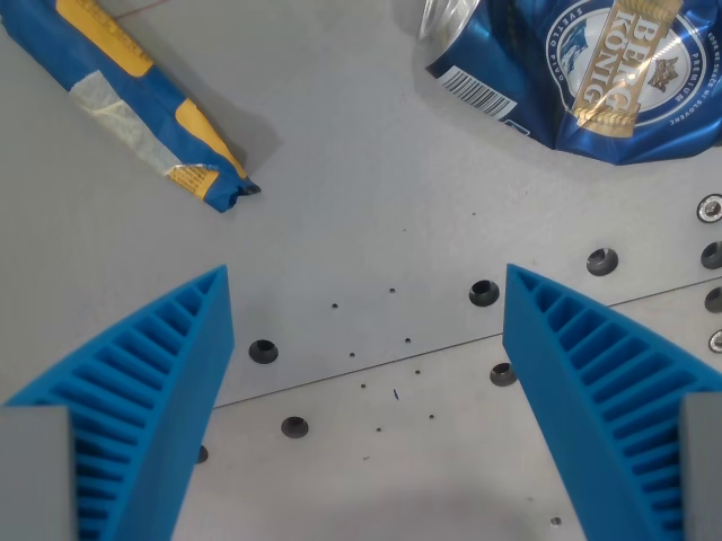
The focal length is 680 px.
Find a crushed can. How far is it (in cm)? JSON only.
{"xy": [598, 73], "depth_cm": 32.6}
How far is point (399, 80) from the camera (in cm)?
35.7
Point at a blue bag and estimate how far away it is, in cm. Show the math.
Position in the image: (148, 102)
Opposite edges: (101, 124), (158, 67)
Apparent size = √((158 - 101)² + (124 - 67)²) = 81 px
Real size ≈ 4.0 cm
Depth = focal length · real size / apparent size = 680 · 4.0 / 81 = 33.6 cm
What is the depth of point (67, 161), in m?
0.37
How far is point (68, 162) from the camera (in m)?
0.37
